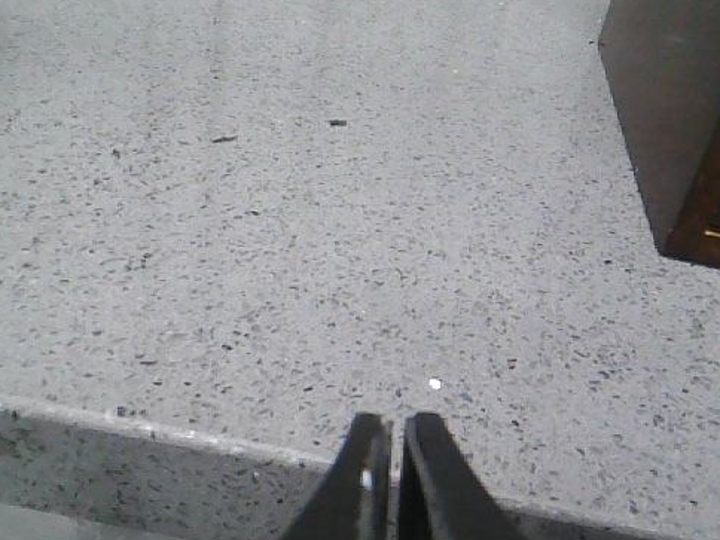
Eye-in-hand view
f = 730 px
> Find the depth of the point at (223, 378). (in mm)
195
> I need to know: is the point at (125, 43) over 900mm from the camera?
No
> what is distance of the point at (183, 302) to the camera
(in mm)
217
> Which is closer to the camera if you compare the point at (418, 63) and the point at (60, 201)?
point at (60, 201)
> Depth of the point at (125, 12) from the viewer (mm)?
406
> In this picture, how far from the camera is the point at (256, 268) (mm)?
234
